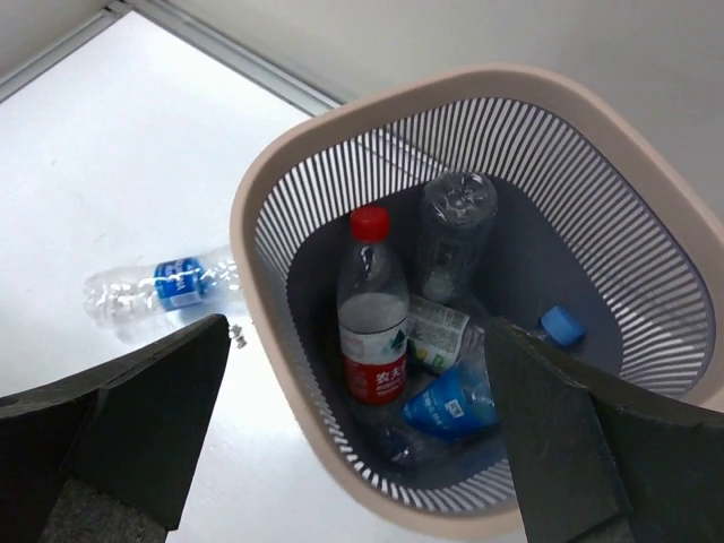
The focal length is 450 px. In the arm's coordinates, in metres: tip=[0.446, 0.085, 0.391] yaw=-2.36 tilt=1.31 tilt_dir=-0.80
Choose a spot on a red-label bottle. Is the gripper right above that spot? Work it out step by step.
Red-label bottle: pixel (373, 328)
Where the gripper would land: (360, 425)
Gap right in the picture ≈ 0.012 m
Gap up in the picture ≈ 0.071 m
Picture right, in the arm's axes = (cos(yaw), sin(yaw)) = (cos(-2.36), sin(-2.36)) = (-0.710, -0.704)
Picture up, in the arm's axes = (-sin(yaw), cos(yaw)) = (0.704, -0.710)
Move = gap right × picture right + gap up × picture up = 0.012 × (-0.710, -0.704) + 0.071 × (0.704, -0.710) = (0.041, -0.059) m
Goal = tip + move = (0.446, 0.085) + (0.041, -0.059) = (0.487, 0.026) m
Distance to move = √(0.041² + (-0.059)²) = 0.072 m
Lined up (within 0.02 m)? 0.072 ≥ 0.02, so no
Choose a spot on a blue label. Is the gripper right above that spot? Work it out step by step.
Blue label: pixel (164, 282)
Where the gripper would land: (360, 425)
Gap right in the picture ≈ -0.219 m
Gap up in the picture ≈ 0.150 m
Picture right, in the arm's axes = (cos(yaw), sin(yaw)) = (cos(-2.36), sin(-2.36)) = (-0.710, -0.704)
Picture up, in the arm's axes = (-sin(yaw), cos(yaw)) = (0.704, -0.710)
Move = gap right × picture right + gap up × picture up = -0.219 × (-0.710, -0.704) + 0.150 × (0.704, -0.710) = (0.261, 0.048) m
Goal = tip + move = (0.446, 0.085) + (0.261, 0.048) = (0.707, 0.133) m
Distance to move = √(0.261² + 0.048²) = 0.265 m
Lined up (within 0.02 m)? 0.265 ≥ 0.02, so no
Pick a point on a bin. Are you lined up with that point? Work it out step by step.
Bin: pixel (260, 192)
Where the gripper would land: (360, 425)
Gap right in the picture ≈ -0.060 m
Gap up in the picture ≈ 0.109 m
Picture right, in the arm's axes = (cos(yaw), sin(yaw)) = (cos(-2.36), sin(-2.36)) = (-0.710, -0.704)
Picture up, in the arm's axes = (-sin(yaw), cos(yaw)) = (0.704, -0.710)
Move = gap right × picture right + gap up × picture up = -0.060 × (-0.710, -0.704) + 0.109 × (0.704, -0.710) = (0.119, -0.035) m
Goal = tip + move = (0.446, 0.085) + (0.119, -0.035) = (0.565, 0.050) m
Distance to move = √(0.119² + (-0.035)²) = 0.124 m
Lined up (within 0.02 m)? 0.124 ≥ 0.02, so no
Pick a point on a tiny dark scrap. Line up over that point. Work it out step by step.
Tiny dark scrap: pixel (241, 332)
Where the gripper would land: (360, 425)
Gap right in the picture ≈ -0.143 m
Gap up in the picture ≈ 0.111 m
Picture right, in the arm's axes = (cos(yaw), sin(yaw)) = (cos(-2.36), sin(-2.36)) = (-0.710, -0.704)
Picture up, in the arm's axes = (-sin(yaw), cos(yaw)) = (0.704, -0.710)
Move = gap right × picture right + gap up × picture up = -0.143 × (-0.710, -0.704) + 0.111 × (0.704, -0.710) = (0.180, 0.022) m
Goal = tip + move = (0.446, 0.085) + (0.180, 0.022) = (0.626, 0.107) m
Distance to move = √(0.180² + 0.022²) = 0.181 m
Lined up before moving (within 0.02 m)? 0.181 ≥ 0.02, so no
